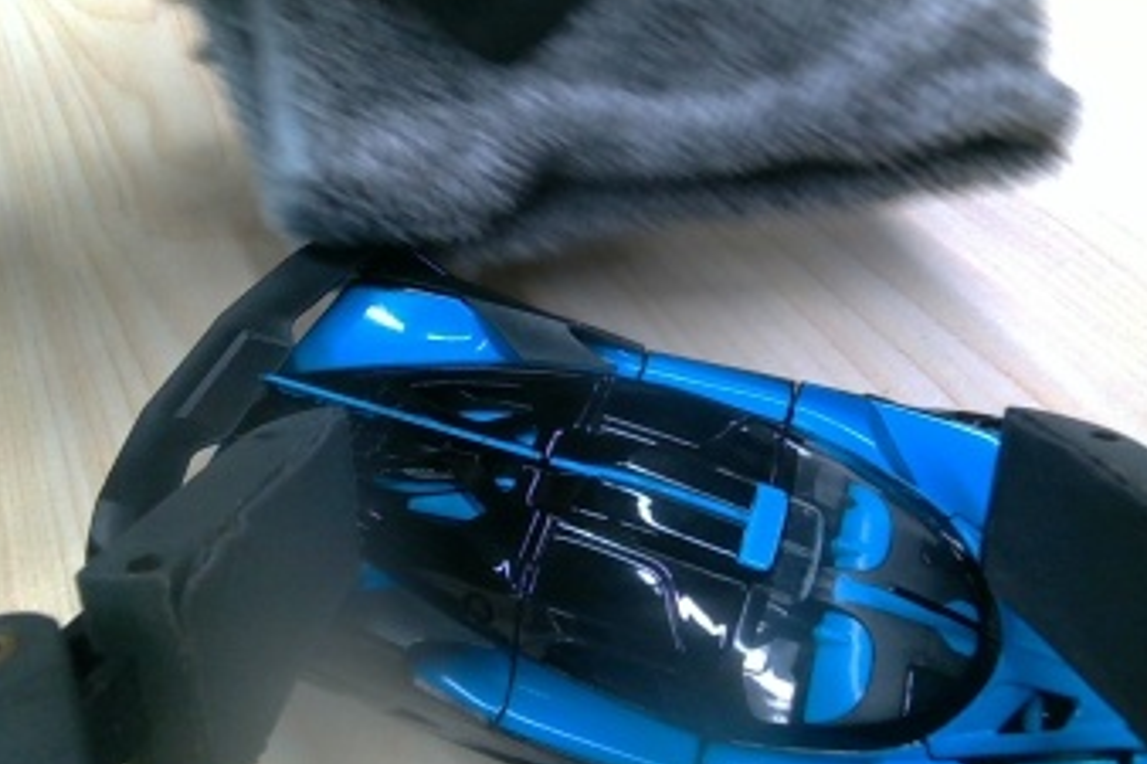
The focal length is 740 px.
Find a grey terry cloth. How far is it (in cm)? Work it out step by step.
Pixel: (697, 103)
Edge pixels: (246, 127), (1067, 127)
Apparent span = 1067 - 246 = 821 px
Physical span ≈ 14.7 cm
Distance from the camera = focal length · physical span / apparent span = 740 · 14.7 / 821 = 13.2 cm
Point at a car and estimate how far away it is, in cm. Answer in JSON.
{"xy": [677, 609], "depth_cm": 8.9}
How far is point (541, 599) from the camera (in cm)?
9.1
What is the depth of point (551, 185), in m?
0.13
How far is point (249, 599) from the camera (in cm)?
6.5
